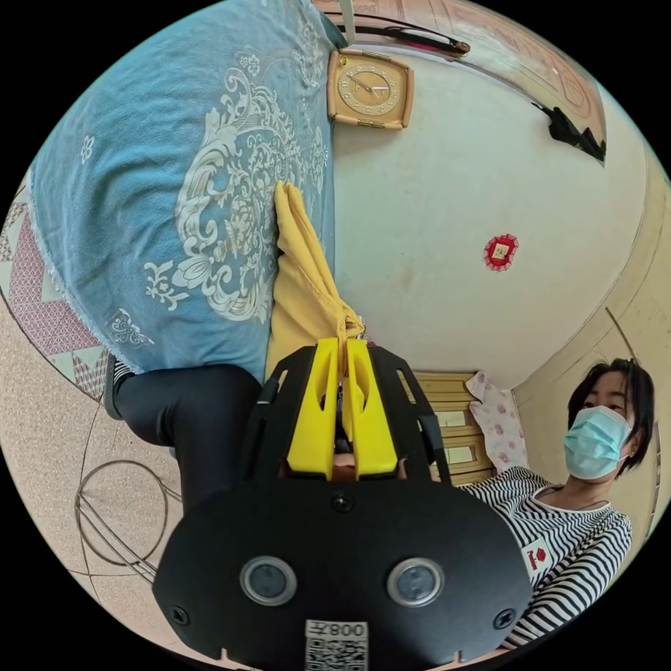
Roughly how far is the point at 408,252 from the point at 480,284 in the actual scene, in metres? 0.601
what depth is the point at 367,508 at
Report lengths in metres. 0.042
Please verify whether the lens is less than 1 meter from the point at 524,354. Nope
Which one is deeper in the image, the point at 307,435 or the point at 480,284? point at 480,284
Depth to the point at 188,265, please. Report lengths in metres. 0.151
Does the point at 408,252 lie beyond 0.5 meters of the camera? Yep
